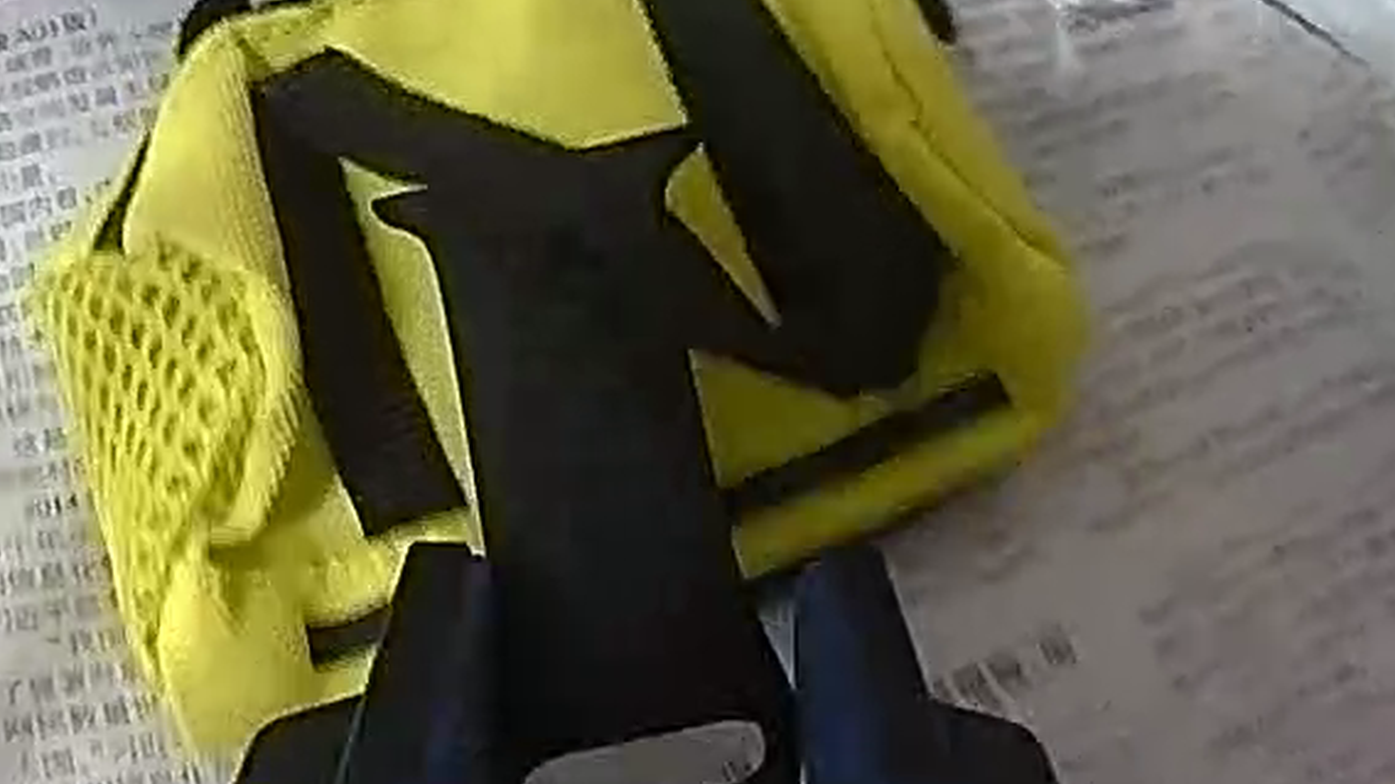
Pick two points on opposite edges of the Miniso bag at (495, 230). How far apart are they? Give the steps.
Physical size ~ 9.3 cm
Opposite edges: (70, 428), (937, 25)
Apparent size = sqrt((937 - 70)**2 + (428 - 25)**2) = 956 px
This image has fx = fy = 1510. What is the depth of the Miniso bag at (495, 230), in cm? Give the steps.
Depth = focal length * physical size / apparent size = 1510 * 9.3 / 956 = 14.7 cm
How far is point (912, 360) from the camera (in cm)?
14.1
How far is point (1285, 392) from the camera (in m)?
0.167
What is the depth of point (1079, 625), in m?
0.150
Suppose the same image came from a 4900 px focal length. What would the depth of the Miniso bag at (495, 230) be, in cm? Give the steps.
Depth = focal length * physical size / apparent size = 4900 * 9.3 / 956 = 47.7 cm
